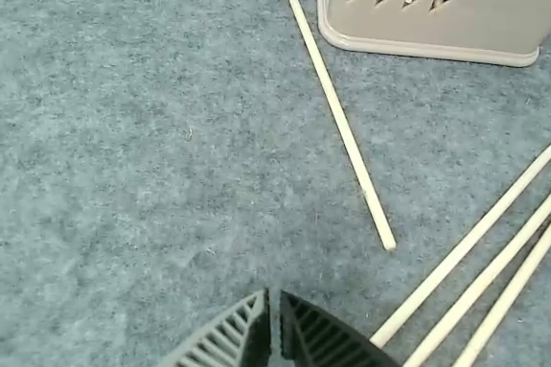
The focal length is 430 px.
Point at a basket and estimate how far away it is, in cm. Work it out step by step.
Location: (431, 34)
Opposite edges: (321, 33), (547, 33)
Size in the image = 547 − 321 = 226 px
Real size ≈ 11.3 cm
Depth = focal length × real size ÷ size in the image = 430 × 11.3 ÷ 226 = 21.5 cm
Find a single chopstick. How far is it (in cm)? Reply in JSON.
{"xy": [343, 124], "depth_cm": 19.6}
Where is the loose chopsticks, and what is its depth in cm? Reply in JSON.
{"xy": [499, 260], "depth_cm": 17.9}
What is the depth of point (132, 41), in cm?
20.4
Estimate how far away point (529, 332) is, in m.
0.17
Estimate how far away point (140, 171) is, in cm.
17.6
